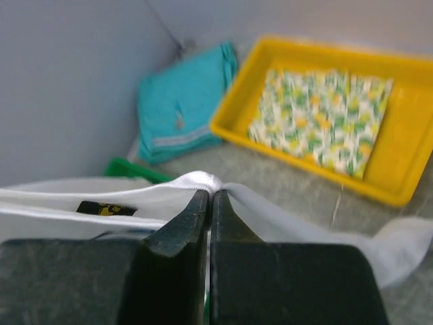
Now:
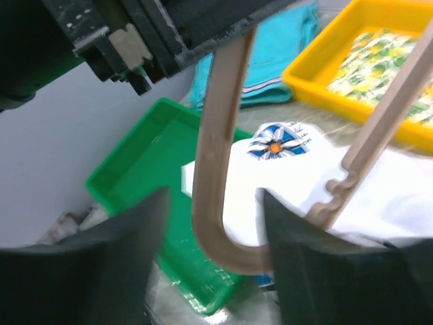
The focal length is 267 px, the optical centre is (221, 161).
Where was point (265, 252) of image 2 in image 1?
on the gripper
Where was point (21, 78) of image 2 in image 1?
moved
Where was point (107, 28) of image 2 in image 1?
moved
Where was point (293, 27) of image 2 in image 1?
[214, 68]
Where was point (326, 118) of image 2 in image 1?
[253, 155]
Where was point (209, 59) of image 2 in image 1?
[147, 105]
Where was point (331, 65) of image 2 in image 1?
[251, 103]
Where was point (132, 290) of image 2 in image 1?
on the gripper
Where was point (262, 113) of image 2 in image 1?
[202, 156]
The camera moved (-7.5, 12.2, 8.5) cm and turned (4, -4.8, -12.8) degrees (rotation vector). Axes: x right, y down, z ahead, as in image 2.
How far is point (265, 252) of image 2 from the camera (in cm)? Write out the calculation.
Match in image 1: it moves with the camera, so can't triangulate
Depth by eye ≈ 12.3 cm
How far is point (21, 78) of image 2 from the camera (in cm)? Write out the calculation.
Match in image 1: it moved, so can't triangulate
Depth by eye ≈ 9.1 cm
